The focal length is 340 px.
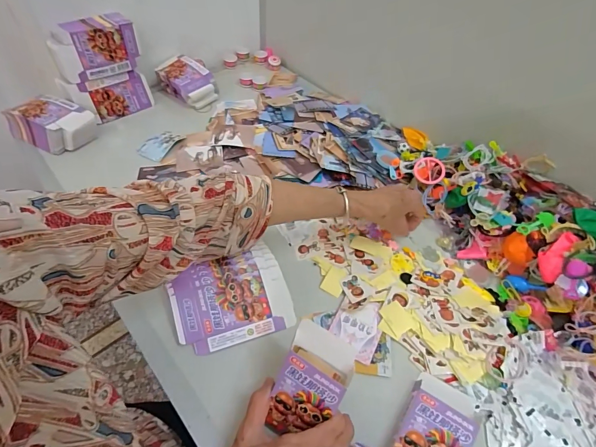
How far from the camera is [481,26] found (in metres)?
0.519

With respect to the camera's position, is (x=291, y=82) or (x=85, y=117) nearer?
(x=85, y=117)

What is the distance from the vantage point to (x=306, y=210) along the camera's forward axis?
41.8cm

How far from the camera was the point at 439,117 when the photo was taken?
725mm

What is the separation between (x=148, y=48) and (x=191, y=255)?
2.098 ft

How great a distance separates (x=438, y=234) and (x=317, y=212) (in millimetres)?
254

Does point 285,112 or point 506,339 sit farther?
point 285,112

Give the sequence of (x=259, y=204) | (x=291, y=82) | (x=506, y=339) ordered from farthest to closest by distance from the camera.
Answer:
(x=291, y=82)
(x=506, y=339)
(x=259, y=204)

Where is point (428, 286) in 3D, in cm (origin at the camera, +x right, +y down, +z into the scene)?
(18.3, 8.9, 48.2)

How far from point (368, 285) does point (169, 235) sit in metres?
0.291

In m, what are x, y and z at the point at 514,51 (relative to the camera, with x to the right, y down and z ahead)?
(0.347, -0.277, 0.556)

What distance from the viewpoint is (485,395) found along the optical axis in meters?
0.407

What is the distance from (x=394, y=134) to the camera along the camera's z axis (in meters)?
0.714

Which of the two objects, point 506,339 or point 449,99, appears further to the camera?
point 449,99

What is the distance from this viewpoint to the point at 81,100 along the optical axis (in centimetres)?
65.4

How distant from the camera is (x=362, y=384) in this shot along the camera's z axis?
406mm

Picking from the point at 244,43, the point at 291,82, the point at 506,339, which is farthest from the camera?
the point at 244,43

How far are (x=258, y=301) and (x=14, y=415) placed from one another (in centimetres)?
27.5

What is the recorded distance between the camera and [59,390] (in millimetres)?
239

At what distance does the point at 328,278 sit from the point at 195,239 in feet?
0.702

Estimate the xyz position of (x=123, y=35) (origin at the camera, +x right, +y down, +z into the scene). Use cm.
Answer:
(-33.6, -36.1, 63.9)

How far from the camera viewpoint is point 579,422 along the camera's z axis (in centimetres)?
37.2

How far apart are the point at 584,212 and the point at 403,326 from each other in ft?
0.946
